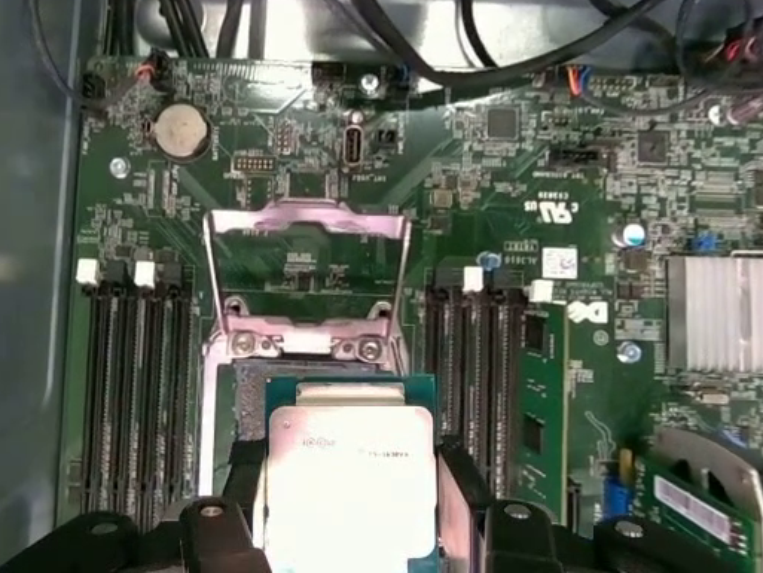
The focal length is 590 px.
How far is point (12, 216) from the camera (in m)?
0.185
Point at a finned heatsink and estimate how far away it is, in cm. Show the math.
Location: (728, 313)
Endpoints: (731, 258), (731, 371)
Apparent span = 371 - 258 = 113 px
Real span ≈ 4.0 cm
Depth = focal length × real span / apparent span = 590 × 4.0 / 113 = 20.9 cm
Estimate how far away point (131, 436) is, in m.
0.218
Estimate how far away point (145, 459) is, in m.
0.216
